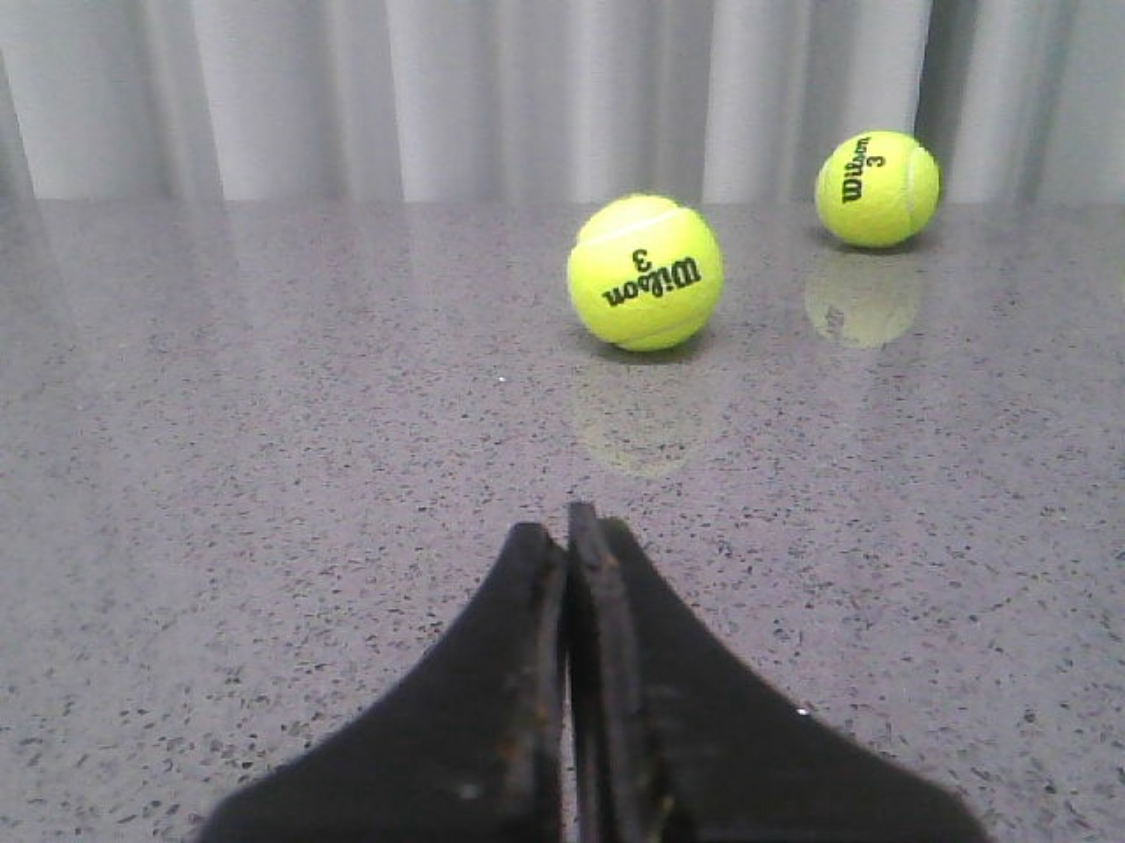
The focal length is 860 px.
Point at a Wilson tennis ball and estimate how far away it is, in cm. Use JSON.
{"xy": [645, 271], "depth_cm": 35.2}
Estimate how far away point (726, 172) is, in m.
0.633
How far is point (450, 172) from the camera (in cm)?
65.2
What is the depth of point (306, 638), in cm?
22.4
